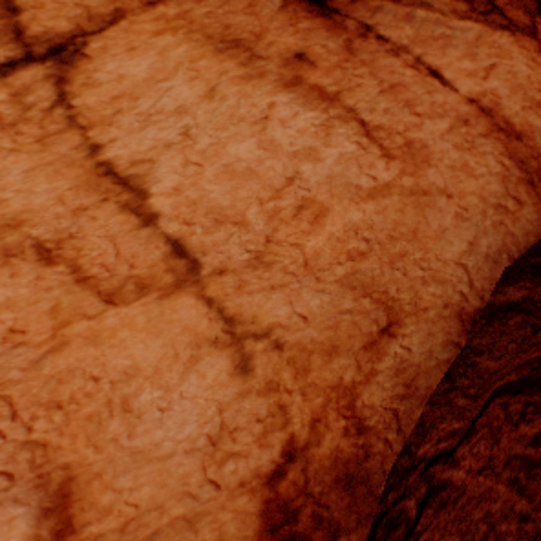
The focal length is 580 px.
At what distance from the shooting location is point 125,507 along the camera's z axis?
3062 mm

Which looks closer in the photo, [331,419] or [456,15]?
[331,419]

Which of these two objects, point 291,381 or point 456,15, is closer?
point 291,381

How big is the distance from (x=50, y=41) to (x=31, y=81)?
0.29 meters

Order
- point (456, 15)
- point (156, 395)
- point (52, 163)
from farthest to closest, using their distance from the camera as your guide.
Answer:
point (456, 15) > point (52, 163) > point (156, 395)

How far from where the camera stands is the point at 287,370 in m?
3.21

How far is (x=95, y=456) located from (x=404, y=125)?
8.02ft

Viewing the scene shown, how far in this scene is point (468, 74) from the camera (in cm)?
366

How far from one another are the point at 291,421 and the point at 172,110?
74.1 inches

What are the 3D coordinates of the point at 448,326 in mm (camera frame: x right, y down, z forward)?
(1049, 323, 3297)

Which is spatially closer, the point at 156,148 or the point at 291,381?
the point at 291,381

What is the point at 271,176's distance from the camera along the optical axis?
3389mm

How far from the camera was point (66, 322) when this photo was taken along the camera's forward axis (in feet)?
10.3

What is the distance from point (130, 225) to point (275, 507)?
1.66m

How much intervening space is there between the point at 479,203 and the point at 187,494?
2280mm

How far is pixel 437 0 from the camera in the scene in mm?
3941

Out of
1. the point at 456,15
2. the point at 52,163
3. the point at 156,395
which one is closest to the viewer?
the point at 156,395

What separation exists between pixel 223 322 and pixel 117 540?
1122 millimetres

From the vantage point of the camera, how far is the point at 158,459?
10.2 feet

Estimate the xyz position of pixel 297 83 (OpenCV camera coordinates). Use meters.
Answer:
(0.18, -1.16, 3.58)

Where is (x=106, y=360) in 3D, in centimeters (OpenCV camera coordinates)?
(-77, 44, 314)

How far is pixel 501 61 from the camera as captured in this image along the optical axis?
12.3ft

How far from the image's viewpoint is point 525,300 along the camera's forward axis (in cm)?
309
